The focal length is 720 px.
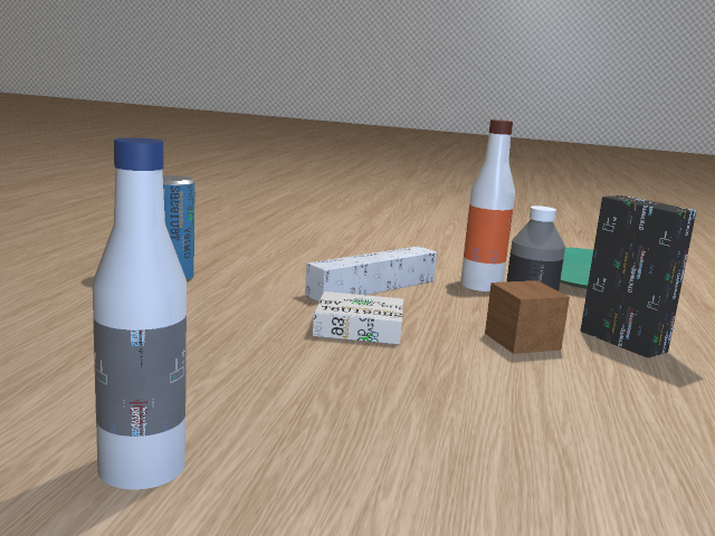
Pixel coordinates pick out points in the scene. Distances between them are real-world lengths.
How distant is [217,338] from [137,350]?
0.30m

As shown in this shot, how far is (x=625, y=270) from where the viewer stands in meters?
0.80

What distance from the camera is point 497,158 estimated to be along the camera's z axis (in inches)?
37.86

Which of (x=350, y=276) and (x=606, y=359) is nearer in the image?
(x=606, y=359)

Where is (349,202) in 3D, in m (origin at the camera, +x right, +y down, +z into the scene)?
(-0.018, -0.144, 1.581)

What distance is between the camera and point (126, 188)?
17.58 inches

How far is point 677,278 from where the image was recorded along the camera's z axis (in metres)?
0.78

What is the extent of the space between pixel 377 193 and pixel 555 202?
450 mm

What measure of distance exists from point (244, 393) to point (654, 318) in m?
0.45

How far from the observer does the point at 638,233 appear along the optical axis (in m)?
0.79

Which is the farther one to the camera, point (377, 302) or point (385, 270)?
point (385, 270)

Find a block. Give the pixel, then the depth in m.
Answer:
(526, 316), 0.769 m

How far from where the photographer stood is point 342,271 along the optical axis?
90.3cm

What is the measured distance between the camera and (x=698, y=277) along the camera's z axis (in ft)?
3.80

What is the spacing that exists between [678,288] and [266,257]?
1.889 feet

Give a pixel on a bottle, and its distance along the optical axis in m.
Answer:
(489, 213), 0.968 m

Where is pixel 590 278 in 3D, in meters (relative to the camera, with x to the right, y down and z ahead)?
(0.273, 0.012, 0.842)

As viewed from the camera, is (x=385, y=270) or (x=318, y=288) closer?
(x=318, y=288)

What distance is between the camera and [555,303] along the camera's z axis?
777 mm

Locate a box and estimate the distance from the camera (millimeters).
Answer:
(371,273), 937 millimeters
